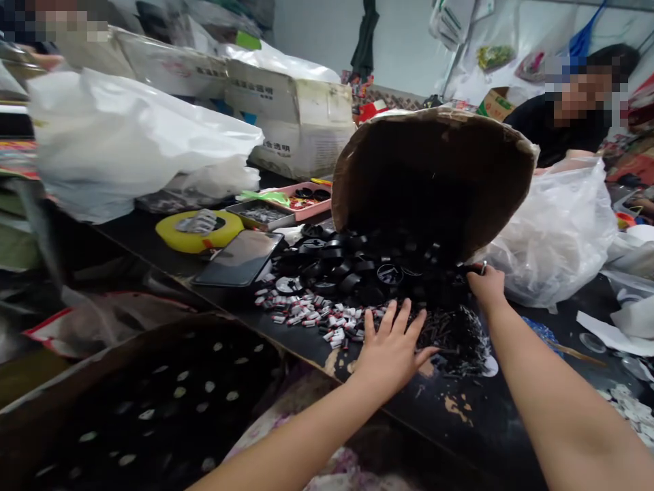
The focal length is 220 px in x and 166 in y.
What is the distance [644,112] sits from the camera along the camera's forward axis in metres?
0.944

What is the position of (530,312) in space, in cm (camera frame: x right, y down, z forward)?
(44.4, 20.5, 37.4)

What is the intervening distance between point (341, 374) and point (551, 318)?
46.6 centimetres

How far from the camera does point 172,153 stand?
1.667 ft

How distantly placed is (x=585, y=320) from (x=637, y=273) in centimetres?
40.9

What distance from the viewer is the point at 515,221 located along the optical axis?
39.5 cm

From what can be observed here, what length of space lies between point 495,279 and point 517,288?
0.373 feet

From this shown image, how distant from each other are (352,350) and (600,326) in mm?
551

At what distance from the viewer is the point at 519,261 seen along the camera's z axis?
38.8cm

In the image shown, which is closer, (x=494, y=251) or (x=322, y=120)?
(x=494, y=251)

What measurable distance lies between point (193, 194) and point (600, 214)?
98.1 cm

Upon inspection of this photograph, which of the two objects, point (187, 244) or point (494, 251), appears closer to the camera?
point (494, 251)

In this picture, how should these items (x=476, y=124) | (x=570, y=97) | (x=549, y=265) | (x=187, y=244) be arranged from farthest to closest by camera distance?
(x=570, y=97) > (x=187, y=244) > (x=549, y=265) > (x=476, y=124)

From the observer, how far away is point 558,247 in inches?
12.84

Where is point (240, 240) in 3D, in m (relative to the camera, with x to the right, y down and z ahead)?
(-0.234, -0.021, 0.782)

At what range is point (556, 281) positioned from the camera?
0.311 metres

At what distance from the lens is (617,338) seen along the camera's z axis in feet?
0.956

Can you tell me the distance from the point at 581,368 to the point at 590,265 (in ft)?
0.864

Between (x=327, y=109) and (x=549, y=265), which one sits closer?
(x=549, y=265)

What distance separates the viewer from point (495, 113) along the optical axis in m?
1.686

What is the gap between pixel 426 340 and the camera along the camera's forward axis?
1.100 ft

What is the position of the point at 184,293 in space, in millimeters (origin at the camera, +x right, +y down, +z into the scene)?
(-348, 172, 741)

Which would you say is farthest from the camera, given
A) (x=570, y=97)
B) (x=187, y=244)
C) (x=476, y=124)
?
(x=570, y=97)
